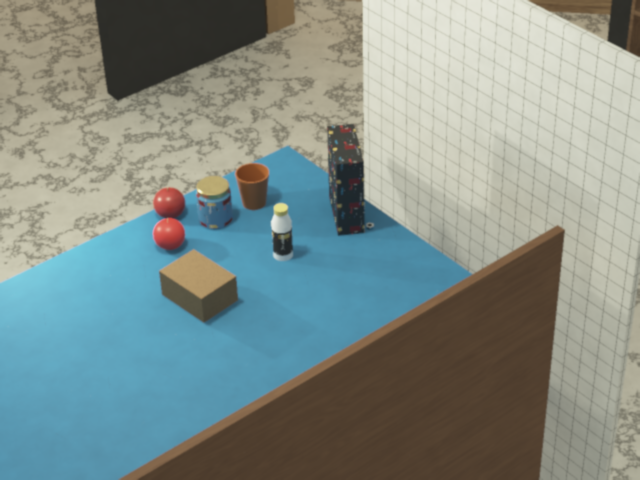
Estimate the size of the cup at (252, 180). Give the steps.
Physical size ≈ 10.8 cm
Edges: (252, 163), (252, 209)
Size in pixels = 209 − 163 = 46 px
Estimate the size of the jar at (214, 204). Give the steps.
Physical size ≈ 11.8 cm
Edges: (212, 176), (216, 228)
Size in pixels = √((216 − 212)² + (228 − 176)²) = 52 px
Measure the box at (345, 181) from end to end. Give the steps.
Physical size ≈ 24.6 cm
Edges: (344, 125), (347, 234)
Size in pixels = √((347 − 344)² + (234 − 125)²) = 109 px
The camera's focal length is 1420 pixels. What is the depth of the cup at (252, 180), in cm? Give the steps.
Distance from the camera = focal length × physical size ÷ size in pixels = 1420 × 10.8 ÷ 46 = 333.4 cm
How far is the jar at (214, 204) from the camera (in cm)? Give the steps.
Distance from the camera = focal length × physical size ÷ size in pixels = 1420 × 11.8 ÷ 52 = 322.2 cm
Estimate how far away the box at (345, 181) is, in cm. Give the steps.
Distance from the camera = focal length × physical size ÷ size in pixels = 1420 × 24.6 ÷ 109 = 320.5 cm
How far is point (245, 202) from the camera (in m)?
3.297
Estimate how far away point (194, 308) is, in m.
3.002
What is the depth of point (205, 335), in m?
2.973
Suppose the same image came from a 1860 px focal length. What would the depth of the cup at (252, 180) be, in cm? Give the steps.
Distance from the camera = focal length × physical size ÷ size in pixels = 1860 × 10.8 ÷ 46 = 436.7 cm
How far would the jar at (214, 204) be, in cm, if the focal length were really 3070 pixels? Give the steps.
Distance from the camera = focal length × physical size ÷ size in pixels = 3070 × 11.8 ÷ 52 = 696.7 cm
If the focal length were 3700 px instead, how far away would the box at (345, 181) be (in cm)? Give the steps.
Distance from the camera = focal length × physical size ÷ size in pixels = 3700 × 24.6 ÷ 109 = 835.0 cm
